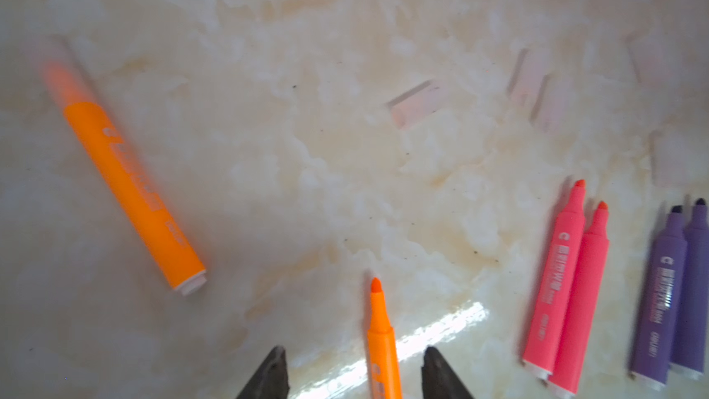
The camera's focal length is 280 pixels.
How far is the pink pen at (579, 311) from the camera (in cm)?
17.2
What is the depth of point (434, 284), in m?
0.170
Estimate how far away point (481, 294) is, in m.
0.175
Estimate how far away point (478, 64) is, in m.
0.194
